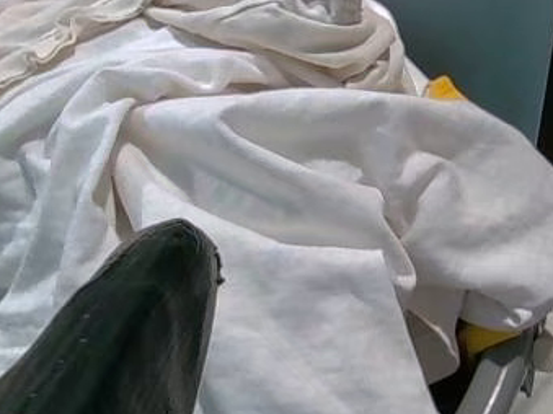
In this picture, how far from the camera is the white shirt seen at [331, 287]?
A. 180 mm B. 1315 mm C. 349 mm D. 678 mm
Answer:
A
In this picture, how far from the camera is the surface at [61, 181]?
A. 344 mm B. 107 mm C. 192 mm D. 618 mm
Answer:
C
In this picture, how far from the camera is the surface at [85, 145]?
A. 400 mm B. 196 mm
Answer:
B
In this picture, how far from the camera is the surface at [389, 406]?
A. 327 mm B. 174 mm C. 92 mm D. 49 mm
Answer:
B
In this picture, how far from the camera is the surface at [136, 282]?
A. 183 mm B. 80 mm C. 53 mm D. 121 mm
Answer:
B
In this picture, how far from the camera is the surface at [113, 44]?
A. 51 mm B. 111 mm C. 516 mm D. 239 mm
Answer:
D
